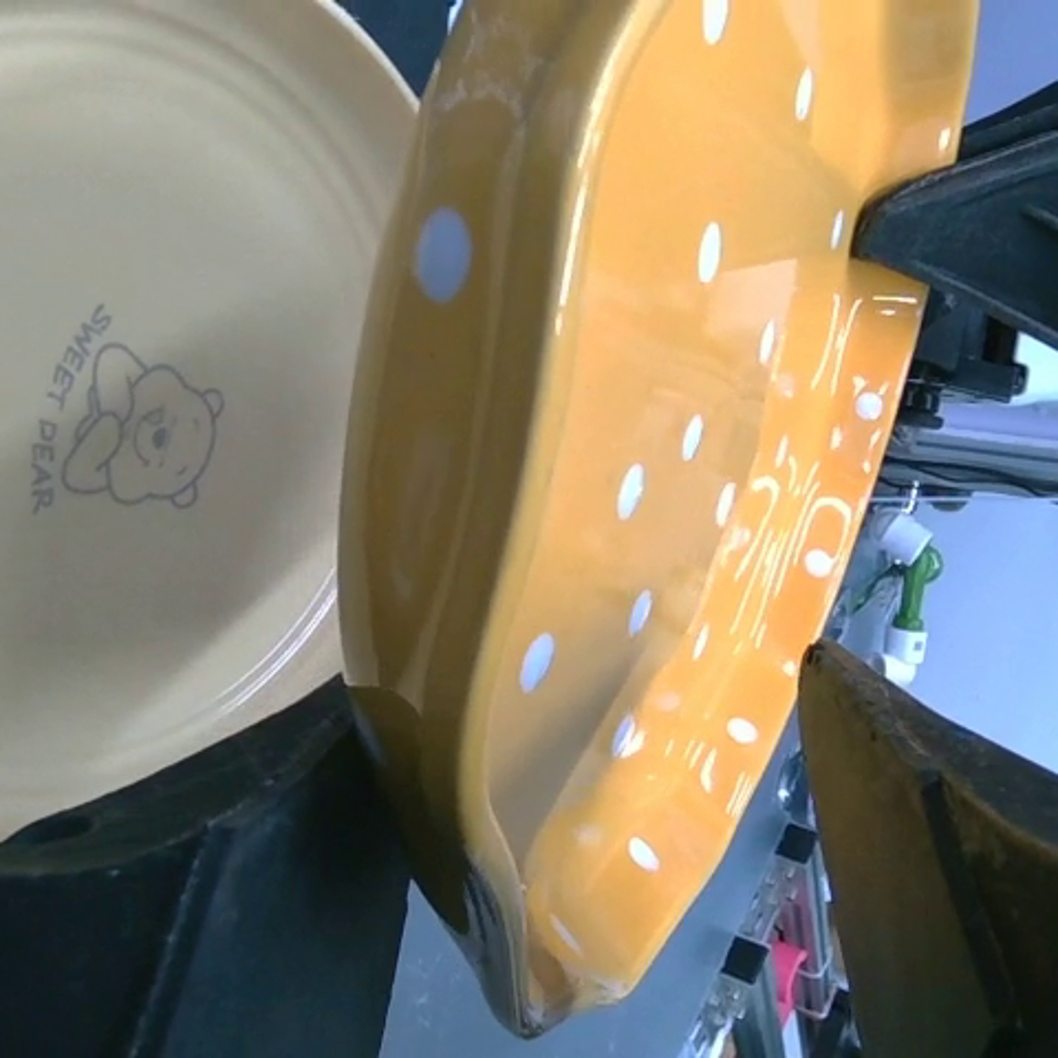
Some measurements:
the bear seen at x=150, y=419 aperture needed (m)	0.030
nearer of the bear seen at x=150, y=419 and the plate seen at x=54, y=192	plate
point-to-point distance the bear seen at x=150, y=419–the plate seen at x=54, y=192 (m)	0.051
